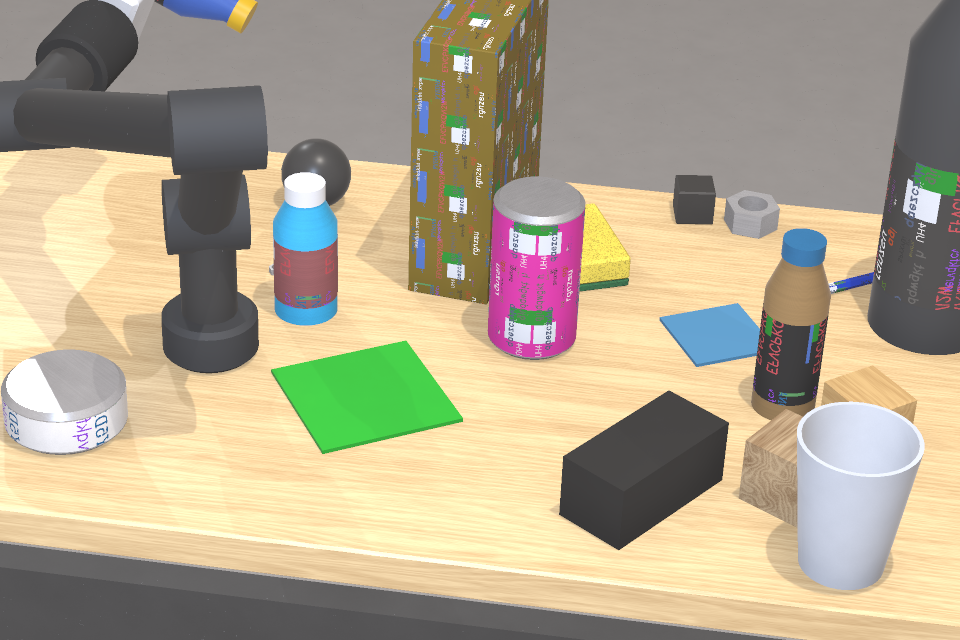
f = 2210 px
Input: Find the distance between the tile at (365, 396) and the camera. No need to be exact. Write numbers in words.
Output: one hundred fifty-seven centimetres
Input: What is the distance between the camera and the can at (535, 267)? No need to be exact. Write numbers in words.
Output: one hundred fifty-eight centimetres
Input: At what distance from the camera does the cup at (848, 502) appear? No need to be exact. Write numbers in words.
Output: one hundred thirty-seven centimetres
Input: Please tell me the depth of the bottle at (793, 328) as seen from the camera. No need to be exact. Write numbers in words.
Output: one hundred fifty-two centimetres
